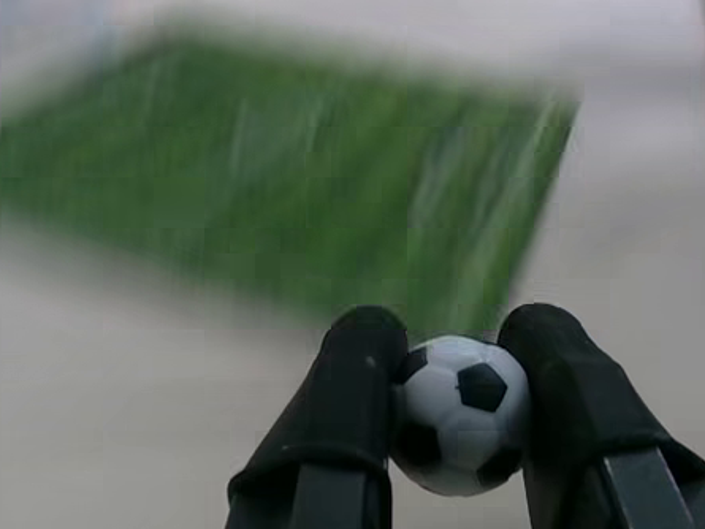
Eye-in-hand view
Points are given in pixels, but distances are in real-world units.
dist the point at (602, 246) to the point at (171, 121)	195 mm.
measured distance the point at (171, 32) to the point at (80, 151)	139 mm.
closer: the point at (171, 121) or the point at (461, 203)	The point at (461, 203).
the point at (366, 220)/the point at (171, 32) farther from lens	The point at (171, 32).
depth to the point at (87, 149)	274 mm.
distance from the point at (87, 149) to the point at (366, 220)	126 mm.
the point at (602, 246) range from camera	223 mm.
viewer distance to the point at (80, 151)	273 mm.
